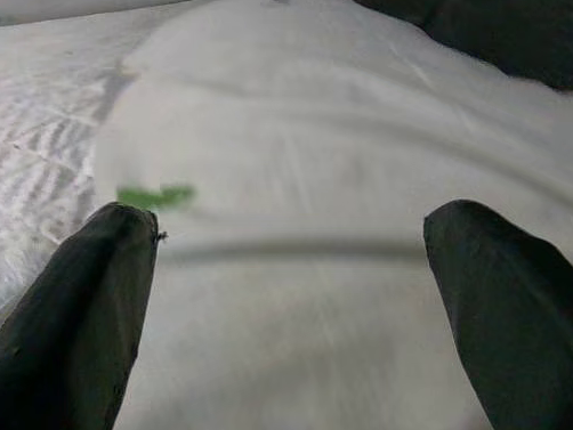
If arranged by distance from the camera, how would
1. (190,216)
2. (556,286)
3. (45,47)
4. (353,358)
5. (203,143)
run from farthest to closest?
(45,47), (203,143), (190,216), (353,358), (556,286)

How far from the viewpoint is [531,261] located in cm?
7.5

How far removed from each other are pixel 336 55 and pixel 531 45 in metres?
0.16

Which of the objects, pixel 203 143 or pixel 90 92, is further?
pixel 90 92

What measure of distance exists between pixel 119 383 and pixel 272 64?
0.772ft

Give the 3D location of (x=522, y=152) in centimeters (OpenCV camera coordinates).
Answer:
(10.3, -2.8, 20.8)

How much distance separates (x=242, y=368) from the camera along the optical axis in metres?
0.18

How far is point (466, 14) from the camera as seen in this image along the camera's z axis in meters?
0.40

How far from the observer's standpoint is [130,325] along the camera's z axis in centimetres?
8.6

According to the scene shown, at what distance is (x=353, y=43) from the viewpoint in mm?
291

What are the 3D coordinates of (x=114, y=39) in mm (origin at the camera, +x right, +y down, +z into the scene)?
(-369, -377, 961)

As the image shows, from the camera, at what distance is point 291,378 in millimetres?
178

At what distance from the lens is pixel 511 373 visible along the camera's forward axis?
0.08 meters

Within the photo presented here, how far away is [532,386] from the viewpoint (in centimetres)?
7.1

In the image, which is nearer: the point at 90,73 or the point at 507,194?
the point at 507,194

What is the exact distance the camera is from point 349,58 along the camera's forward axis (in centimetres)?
27.0

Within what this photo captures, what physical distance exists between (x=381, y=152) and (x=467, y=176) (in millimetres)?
37

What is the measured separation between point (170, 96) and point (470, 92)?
0.18 meters

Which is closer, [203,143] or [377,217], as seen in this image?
[377,217]

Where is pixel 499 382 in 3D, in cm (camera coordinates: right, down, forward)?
(3.5, 2.7, 7.9)

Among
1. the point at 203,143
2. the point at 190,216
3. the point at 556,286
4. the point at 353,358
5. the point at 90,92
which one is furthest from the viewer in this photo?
the point at 90,92

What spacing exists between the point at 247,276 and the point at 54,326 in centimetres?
13.1

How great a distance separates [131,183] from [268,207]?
90 mm
